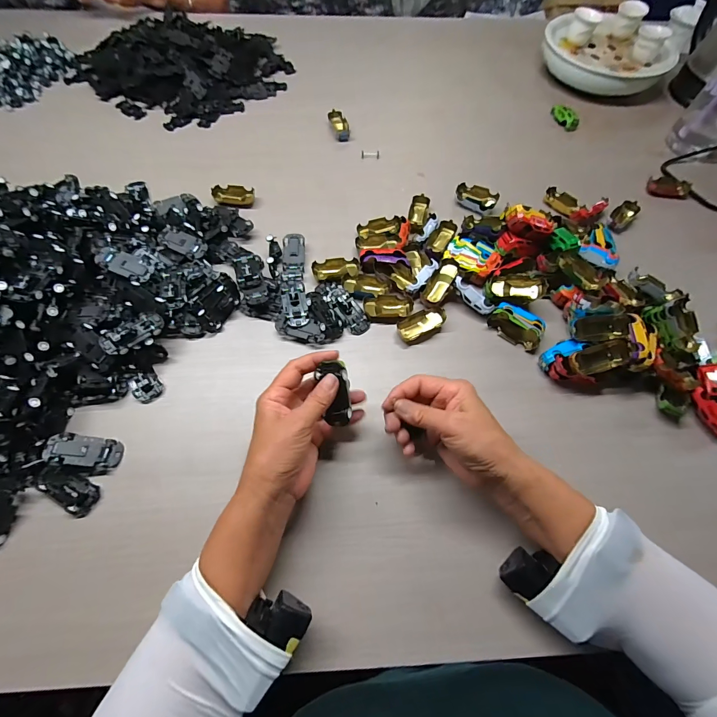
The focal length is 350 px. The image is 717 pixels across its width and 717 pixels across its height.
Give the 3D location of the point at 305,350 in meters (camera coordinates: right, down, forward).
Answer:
(-0.066, -0.010, 0.434)

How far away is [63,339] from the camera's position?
38.7 cm

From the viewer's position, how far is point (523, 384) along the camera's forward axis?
429 millimetres

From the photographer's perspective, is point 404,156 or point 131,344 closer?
point 131,344

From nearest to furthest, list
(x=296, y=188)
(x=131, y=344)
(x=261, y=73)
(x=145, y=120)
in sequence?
(x=131, y=344), (x=296, y=188), (x=145, y=120), (x=261, y=73)

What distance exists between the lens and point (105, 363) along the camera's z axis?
0.38 m

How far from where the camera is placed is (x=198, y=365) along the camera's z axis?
422mm

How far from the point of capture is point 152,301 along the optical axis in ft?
1.32

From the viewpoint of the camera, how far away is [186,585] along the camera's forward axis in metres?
0.27

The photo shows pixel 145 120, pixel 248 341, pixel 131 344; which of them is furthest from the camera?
pixel 145 120

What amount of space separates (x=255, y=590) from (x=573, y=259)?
512 mm

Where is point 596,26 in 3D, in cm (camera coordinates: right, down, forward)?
(45.3, -63.3, 66.6)

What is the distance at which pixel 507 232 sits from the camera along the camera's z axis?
46.8 cm

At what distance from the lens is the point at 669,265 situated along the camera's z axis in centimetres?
52.5

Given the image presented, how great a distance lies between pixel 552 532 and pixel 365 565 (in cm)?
16.5

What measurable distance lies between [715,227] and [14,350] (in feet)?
3.14

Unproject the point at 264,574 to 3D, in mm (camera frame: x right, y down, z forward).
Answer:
(-77, 177, 287)

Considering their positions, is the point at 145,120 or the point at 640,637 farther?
the point at 145,120

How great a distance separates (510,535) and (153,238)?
54.8 centimetres

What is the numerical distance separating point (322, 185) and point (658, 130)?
62.8 centimetres

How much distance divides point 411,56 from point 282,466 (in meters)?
0.86

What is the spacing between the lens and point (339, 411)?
335mm

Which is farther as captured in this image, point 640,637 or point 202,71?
point 202,71
